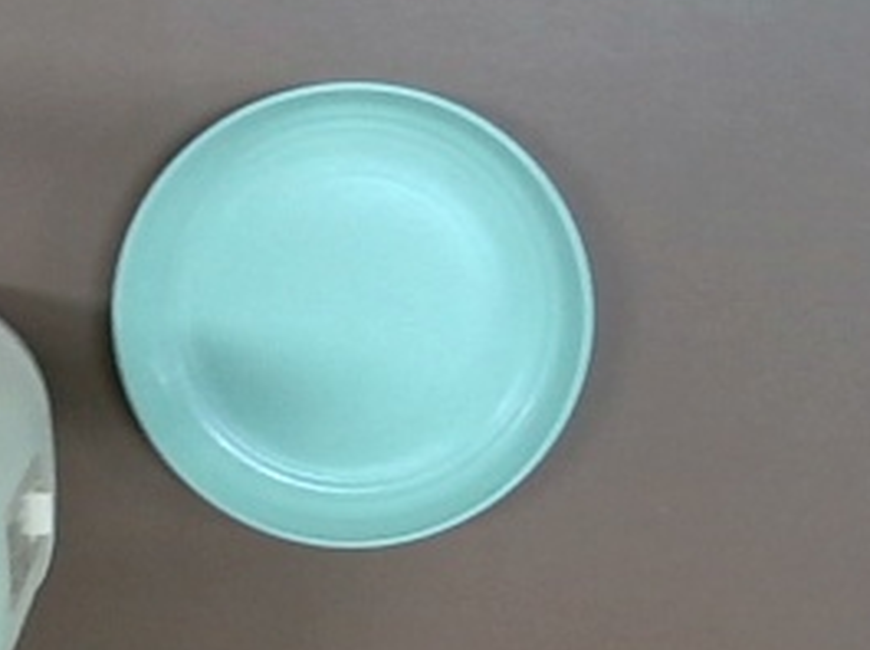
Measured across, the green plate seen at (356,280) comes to 8 inches.
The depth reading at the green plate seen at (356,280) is 21 inches.
